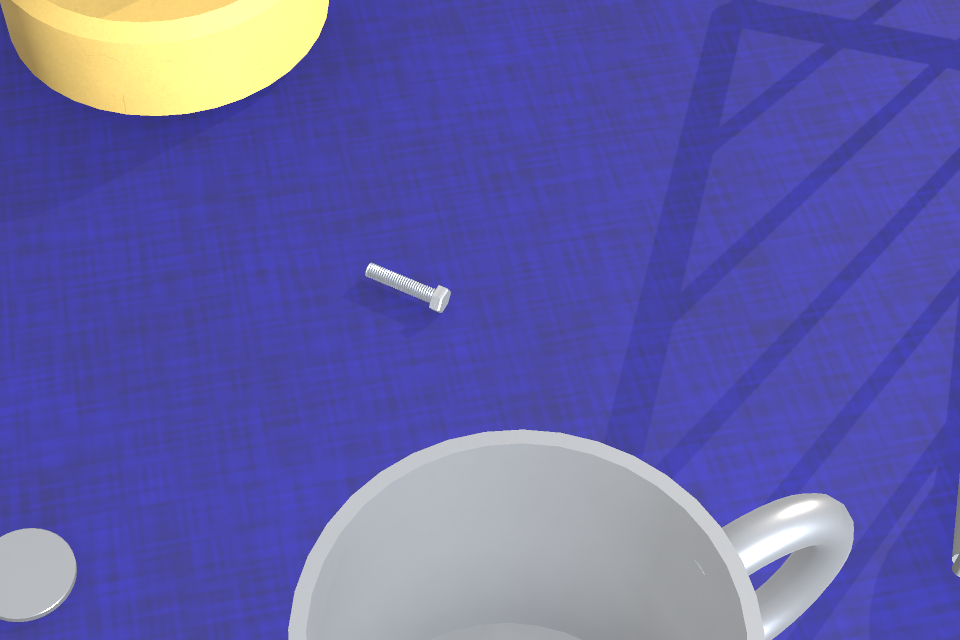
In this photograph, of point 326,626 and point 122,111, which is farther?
point 122,111

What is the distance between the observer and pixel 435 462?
28.8cm

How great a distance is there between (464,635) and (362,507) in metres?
0.077

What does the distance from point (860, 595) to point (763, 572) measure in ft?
0.073

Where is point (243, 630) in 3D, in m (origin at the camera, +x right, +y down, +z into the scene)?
(-0.052, 0.069, 0.352)

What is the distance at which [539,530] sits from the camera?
1.034ft

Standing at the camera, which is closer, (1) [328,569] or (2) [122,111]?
(1) [328,569]

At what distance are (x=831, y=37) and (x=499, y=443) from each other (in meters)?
0.231

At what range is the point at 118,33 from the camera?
415 mm

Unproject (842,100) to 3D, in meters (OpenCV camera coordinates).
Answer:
(0.103, -0.063, 0.453)

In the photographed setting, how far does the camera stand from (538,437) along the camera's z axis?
29.1 centimetres

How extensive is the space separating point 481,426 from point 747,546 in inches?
4.28

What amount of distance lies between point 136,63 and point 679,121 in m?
0.150

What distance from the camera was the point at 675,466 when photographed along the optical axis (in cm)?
37.9

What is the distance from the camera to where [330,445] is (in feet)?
1.248

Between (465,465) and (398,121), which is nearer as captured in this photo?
(465,465)

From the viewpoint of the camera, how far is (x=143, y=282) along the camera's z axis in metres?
0.408

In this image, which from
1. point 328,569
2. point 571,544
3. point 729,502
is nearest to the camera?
point 328,569

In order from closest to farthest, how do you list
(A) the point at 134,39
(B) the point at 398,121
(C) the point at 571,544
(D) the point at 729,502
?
1. (C) the point at 571,544
2. (D) the point at 729,502
3. (A) the point at 134,39
4. (B) the point at 398,121

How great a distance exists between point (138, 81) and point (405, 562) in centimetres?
17.8

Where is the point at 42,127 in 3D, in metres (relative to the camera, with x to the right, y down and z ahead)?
(-0.121, -0.053, 0.439)

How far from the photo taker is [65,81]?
1.428ft

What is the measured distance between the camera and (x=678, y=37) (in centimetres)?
46.7
